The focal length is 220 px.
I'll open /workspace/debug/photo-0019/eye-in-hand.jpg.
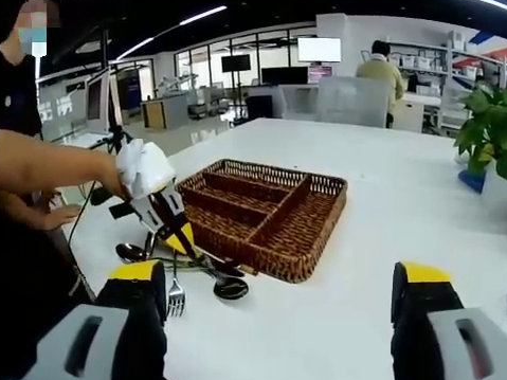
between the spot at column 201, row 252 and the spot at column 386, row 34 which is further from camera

spot at column 386, row 34

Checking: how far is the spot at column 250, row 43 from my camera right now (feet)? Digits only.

17.1

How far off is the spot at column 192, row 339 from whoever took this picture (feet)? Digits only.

0.7

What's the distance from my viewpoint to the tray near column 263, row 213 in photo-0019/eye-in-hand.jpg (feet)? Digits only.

1.3

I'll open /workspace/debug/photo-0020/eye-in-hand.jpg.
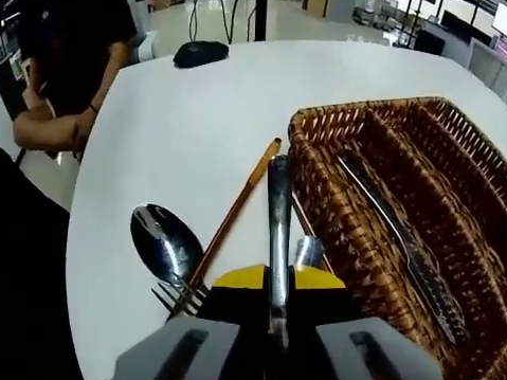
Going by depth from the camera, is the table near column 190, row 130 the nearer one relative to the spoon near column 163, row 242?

No

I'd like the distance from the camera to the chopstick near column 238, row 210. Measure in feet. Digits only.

0.6

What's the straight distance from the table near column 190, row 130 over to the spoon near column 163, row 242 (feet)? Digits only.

0.4

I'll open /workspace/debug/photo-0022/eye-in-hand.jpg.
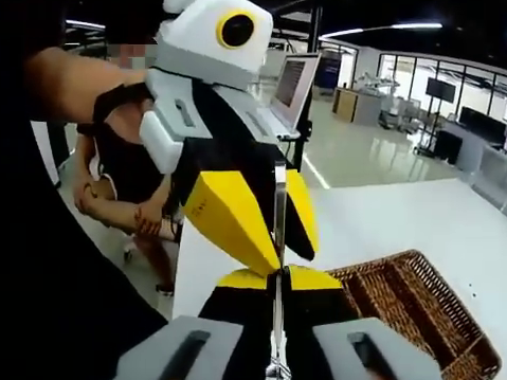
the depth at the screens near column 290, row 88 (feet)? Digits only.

2.2

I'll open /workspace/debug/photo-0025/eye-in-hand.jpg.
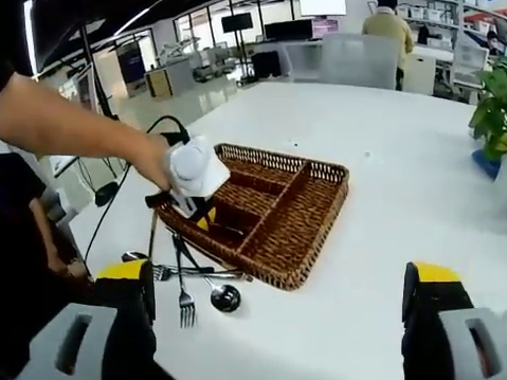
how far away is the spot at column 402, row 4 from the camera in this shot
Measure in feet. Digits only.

8.4

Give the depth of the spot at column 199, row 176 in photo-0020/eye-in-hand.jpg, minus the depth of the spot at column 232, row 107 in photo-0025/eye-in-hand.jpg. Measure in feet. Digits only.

-2.5

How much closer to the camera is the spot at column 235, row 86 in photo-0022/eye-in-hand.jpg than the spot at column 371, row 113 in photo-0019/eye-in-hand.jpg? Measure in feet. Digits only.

3.0

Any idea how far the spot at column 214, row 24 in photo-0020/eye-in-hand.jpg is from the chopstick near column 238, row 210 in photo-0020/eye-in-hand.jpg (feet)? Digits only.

12.9

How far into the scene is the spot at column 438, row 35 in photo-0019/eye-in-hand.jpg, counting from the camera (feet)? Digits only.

8.7

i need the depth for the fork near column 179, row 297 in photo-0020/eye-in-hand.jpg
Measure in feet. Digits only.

0.4

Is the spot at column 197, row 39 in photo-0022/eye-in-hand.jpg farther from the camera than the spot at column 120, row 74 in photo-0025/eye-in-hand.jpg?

No

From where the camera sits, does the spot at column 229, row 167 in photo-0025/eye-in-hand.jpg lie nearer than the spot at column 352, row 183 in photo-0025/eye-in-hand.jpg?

No

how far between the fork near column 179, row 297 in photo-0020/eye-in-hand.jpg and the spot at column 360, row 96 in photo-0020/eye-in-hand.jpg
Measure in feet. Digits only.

1.1

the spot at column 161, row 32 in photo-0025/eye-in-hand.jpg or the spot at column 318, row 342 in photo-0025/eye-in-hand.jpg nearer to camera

spot at column 318, row 342 in photo-0025/eye-in-hand.jpg

